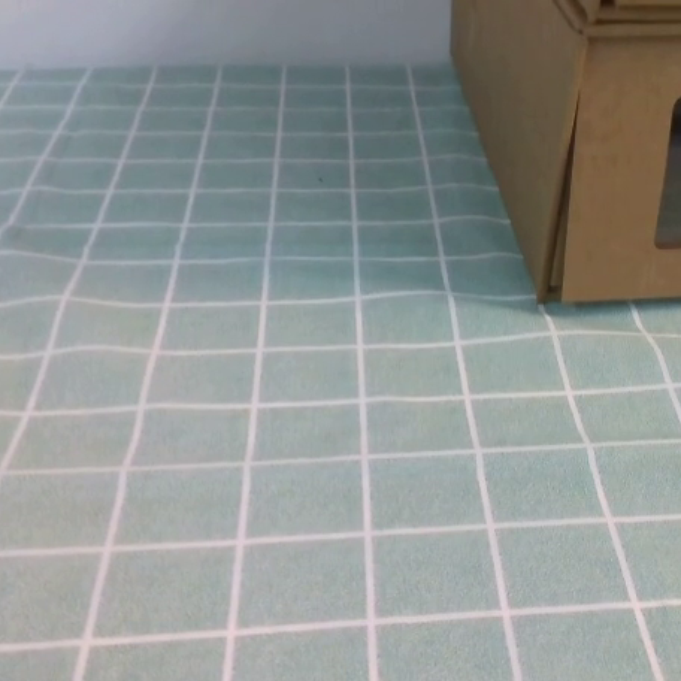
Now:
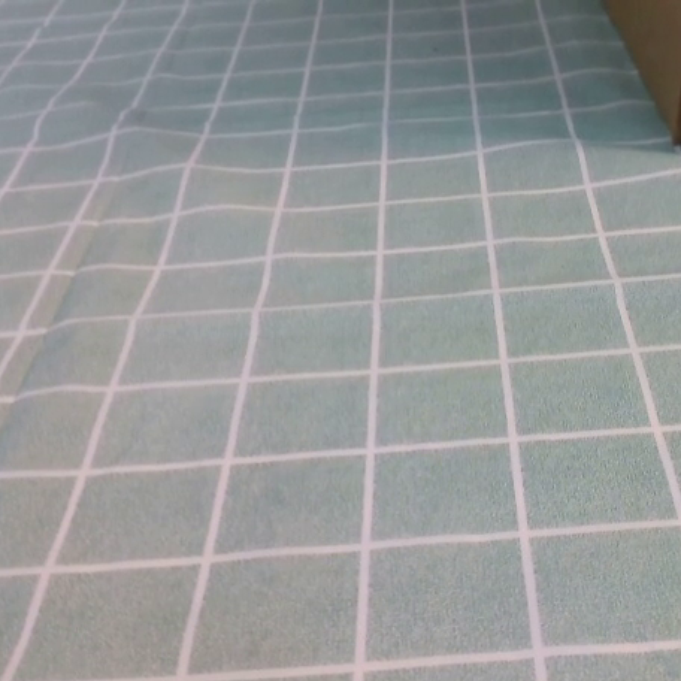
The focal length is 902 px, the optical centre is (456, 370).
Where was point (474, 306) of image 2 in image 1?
[342, 472]
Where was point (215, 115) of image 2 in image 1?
[95, 238]
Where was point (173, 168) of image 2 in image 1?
[49, 298]
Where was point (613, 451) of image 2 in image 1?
[464, 637]
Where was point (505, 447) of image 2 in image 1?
[363, 630]
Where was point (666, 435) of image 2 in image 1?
[514, 619]
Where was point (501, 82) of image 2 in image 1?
[382, 222]
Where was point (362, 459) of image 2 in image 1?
[222, 642]
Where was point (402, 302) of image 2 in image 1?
[273, 465]
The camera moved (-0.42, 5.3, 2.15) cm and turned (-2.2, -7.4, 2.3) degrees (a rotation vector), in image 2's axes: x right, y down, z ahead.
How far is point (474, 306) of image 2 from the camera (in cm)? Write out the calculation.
In image 1: (342, 472)
Lens distortion: small
Without the rotation = (342, 472) rotated by (2.2, 7.4, -2.3) degrees = (463, 438)
Shift in y = 438 − 306 = 132 px
Pixels from centre = 438 − 370 = 68 px
Depth = (focal length × move down − pixels from centre × move ahead) / shift = (902 × 5.3 − 68 × 2.15) / 132 = (4780.6 − 146.2) / 132 = 4634.4 / 132 = 35.1 cm
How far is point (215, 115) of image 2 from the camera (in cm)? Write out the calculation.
In image 1: (95, 238)
Lens distortion: small
Without the rotation = (95, 238) rotated by (2.2, 7.4, -2.3) degrees = (217, 221)
Shift in y = 221 − 115 = 106 px
Pixels from centre = 221 − 370 = -149 px
Depth = (focal length × move down − pixels from centre × move ahead) / shift = (902 × 5.3 − (-149) × 2.15) / 106 = (4780.6 − (-320.35)) / 106 = 5100.95 / 106 = 48.1 cm
